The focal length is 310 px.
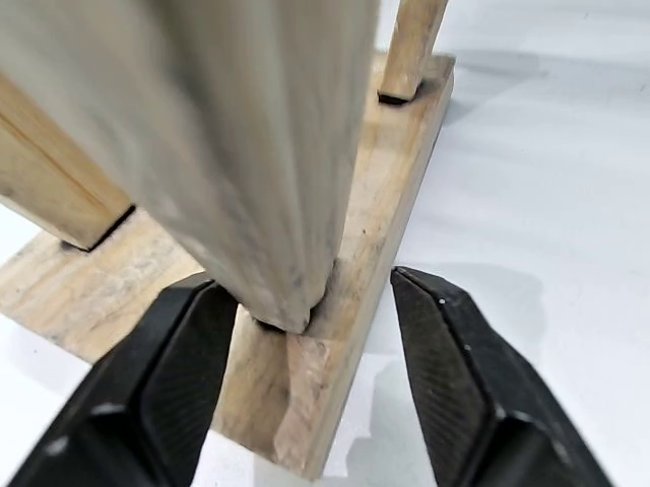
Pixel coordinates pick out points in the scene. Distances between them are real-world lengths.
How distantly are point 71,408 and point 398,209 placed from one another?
11.5 centimetres

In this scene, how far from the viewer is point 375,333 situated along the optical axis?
0.387 feet

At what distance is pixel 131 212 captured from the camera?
5.47 inches

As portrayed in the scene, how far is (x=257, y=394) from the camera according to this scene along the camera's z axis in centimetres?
9.5

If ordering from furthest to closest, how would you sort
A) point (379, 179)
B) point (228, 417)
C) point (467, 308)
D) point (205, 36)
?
point (379, 179) > point (228, 417) > point (467, 308) > point (205, 36)

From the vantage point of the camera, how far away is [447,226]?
147mm

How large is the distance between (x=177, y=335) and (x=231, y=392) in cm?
4.4

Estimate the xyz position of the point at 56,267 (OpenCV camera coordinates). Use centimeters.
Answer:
(-11.5, 0.3, 13.2)

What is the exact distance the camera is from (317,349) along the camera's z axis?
0.316 ft

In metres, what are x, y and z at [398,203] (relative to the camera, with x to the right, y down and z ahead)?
(0.030, -0.023, 0.127)

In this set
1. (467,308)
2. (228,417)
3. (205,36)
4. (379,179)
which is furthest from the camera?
(379,179)

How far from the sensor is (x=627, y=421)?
0.097 meters

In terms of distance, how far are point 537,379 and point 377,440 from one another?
60 millimetres

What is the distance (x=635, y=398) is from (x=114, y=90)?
0.517 ft

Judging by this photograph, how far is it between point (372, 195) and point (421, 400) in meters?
0.084

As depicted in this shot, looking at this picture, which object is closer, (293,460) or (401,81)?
(293,460)

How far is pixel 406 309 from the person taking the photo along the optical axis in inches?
3.25

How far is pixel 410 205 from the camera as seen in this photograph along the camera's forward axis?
0.486ft

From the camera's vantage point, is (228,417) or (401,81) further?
(401,81)

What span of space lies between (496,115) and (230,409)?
21.5cm

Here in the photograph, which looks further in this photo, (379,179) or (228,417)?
(379,179)

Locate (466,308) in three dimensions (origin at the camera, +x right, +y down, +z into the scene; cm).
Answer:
(3.1, 1.1, 6.7)

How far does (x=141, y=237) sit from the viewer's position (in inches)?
5.08
